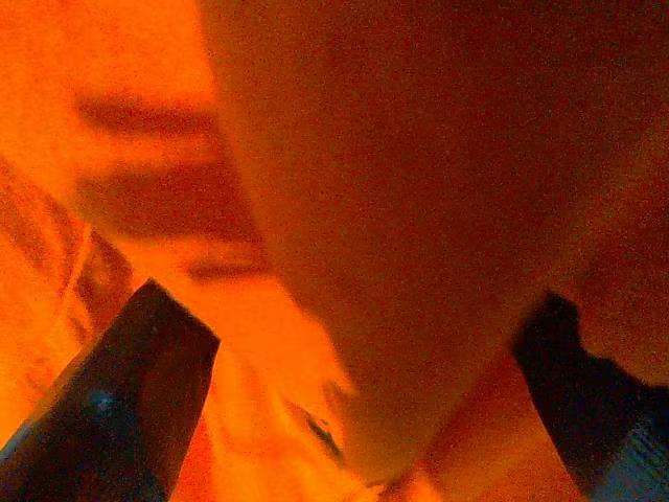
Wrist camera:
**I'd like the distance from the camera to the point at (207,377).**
3.1 inches

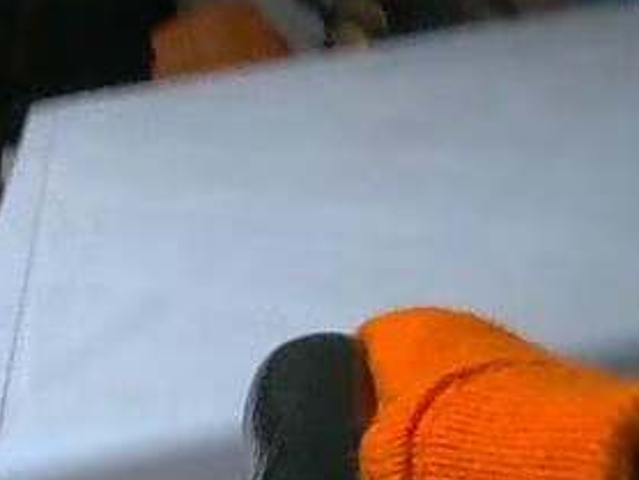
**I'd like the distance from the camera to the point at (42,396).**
14.5 inches

